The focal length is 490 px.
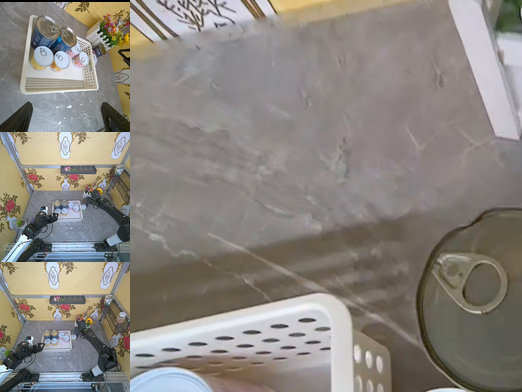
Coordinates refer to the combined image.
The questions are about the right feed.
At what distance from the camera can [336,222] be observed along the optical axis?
1.217 ft

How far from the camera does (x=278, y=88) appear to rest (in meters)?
0.45

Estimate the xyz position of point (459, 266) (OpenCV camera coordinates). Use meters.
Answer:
(0.052, 0.026, 0.198)

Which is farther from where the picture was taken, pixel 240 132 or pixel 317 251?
pixel 240 132

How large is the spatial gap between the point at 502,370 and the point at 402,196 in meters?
0.19

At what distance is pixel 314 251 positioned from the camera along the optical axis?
36.8 cm

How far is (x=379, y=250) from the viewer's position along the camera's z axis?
34.5 centimetres

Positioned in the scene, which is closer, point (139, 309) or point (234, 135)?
point (139, 309)

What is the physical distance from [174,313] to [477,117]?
0.808ft

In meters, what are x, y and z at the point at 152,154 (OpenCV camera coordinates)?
(-0.123, -0.027, 0.476)

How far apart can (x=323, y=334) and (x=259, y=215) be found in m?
0.14

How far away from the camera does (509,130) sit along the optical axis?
1.064ft

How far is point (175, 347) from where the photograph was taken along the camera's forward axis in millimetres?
296

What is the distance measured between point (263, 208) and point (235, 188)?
31 millimetres

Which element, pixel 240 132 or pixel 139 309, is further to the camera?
pixel 240 132

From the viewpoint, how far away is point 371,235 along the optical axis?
353mm

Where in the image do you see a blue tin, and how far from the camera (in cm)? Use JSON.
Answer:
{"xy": [505, 301], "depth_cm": 18.3}

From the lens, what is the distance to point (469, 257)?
197 millimetres
